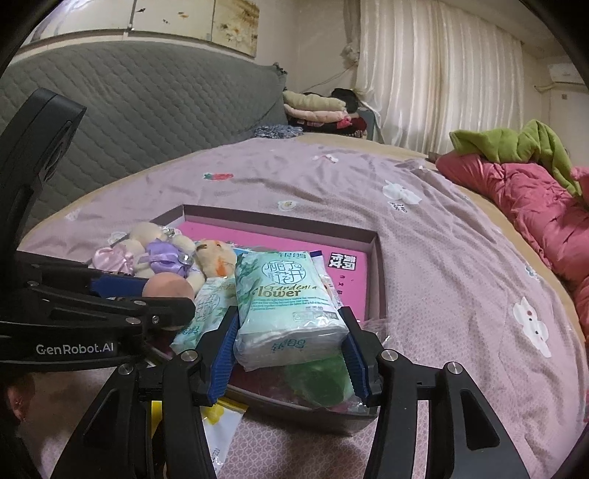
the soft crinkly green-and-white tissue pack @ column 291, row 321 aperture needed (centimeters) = 4.4
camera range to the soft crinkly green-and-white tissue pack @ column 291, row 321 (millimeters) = 94
